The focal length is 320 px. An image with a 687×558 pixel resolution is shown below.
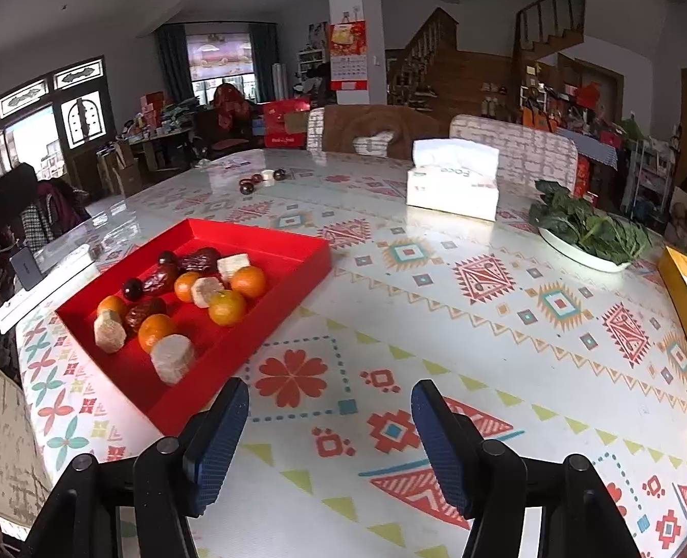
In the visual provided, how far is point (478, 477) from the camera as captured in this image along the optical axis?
0.061 m

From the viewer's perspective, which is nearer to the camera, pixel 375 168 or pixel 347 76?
pixel 375 168

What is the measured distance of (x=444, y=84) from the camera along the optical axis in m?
3.247

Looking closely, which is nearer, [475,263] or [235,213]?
[475,263]

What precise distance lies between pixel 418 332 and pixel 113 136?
5.692m

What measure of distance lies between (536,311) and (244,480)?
0.956 feet

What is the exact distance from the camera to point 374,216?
0.452 meters

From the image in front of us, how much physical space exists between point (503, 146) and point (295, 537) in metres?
0.997

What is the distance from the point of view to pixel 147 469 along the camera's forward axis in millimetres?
55

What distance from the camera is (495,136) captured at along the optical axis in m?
0.794

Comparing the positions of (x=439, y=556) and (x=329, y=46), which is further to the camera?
(x=329, y=46)

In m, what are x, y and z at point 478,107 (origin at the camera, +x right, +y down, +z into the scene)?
(1.582, -2.029, 3.034)

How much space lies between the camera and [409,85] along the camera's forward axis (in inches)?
127.79

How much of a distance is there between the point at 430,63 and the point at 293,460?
4555mm

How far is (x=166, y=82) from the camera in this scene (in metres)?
4.163

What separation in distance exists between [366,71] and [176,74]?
4262 millimetres

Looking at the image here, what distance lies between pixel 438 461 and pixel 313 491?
108mm

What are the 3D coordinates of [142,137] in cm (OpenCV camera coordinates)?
(-281.1, -209.6, 348.3)

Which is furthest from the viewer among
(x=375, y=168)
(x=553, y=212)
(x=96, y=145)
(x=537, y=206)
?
(x=96, y=145)

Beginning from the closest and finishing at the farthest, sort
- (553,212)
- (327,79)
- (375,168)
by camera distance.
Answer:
1. (553,212)
2. (375,168)
3. (327,79)

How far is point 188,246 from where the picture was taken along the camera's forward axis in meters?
0.402

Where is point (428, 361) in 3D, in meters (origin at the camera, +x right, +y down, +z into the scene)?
(0.066, 0.062, 0.229)

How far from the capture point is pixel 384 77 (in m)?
2.472
